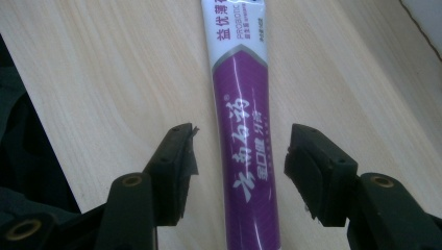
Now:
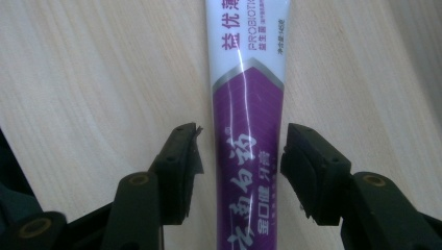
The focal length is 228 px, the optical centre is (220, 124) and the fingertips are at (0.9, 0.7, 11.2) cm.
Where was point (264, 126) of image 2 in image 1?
[255, 92]
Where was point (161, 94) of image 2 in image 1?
[171, 84]
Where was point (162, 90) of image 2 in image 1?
[171, 80]
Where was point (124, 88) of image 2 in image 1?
[142, 82]
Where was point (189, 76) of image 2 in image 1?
[192, 68]
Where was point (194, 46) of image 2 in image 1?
[196, 46]
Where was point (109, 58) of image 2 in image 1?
[130, 60]
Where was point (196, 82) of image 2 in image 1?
[198, 73]
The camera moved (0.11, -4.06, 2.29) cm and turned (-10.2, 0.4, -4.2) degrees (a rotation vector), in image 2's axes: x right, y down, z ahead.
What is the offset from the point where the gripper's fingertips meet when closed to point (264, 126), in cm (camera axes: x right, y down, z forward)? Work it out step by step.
Same point in image 1: (255, 92)
Lens distortion: small
With the camera's turn undone = (255, 92) rotated by (10.2, -0.4, 4.2) degrees = (259, 52)
Shift in y = 52 - 126 = -74 px
Pixels from centre = 52 - 124 = -72 px
Depth = (focal length * move down - pixels from centre * move ahead) / shift = (228 * (-4.06) - (-72) * 2.29) / (-74) = (-925.68 - (-164.88)) / (-74) = -760.8 / (-74) = 10.3 cm
Right of the camera = (x - centre x) * depth / focal length = (264 - 220) * 10.3 / 228 = 2.0 cm
Down from the camera = (y - centre y) * depth / focal length = (126 - 124) * 10.3 / 228 = 0.1 cm
Offset = (right, down, depth) - fingertips = (2.0, 0.1, 10.3) - (0.9, 0.7, 11.2) = (1.1, -0.6, -0.9) cm
Is that point where the fingertips would close? yes
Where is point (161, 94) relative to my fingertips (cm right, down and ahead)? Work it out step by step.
Same point in image 1: (171, 84)
Lens distortion: small
With the camera's turn undone = (171, 84) rotated by (10.2, -0.4, 4.2) degrees = (172, 36)
Shift in y = 36 - 94 = -58 px
Pixels from centre = 36 - 124 = -88 px
Depth = (focal length * move down - pixels from centre * move ahead) / shift = (228 * (-4.06) - (-88) * 2.29) / (-58) = (-925.68 - (-201.52)) / (-58) = -724.16 / (-58) = 12.5 cm
Right of the camera = (x - centre x) * depth / focal length = (161 - 220) * 12.5 / 228 = -3.2 cm
Down from the camera = (y - centre y) * depth / focal length = (94 - 124) * 12.5 / 228 = -1.6 cm
Offset = (right, down, depth) - fingertips = (-3.2, -1.6, 12.5) - (0.9, 0.7, 11.2) = (-4.1, -2.3, 1.3) cm
Is that point where the fingertips would close? no
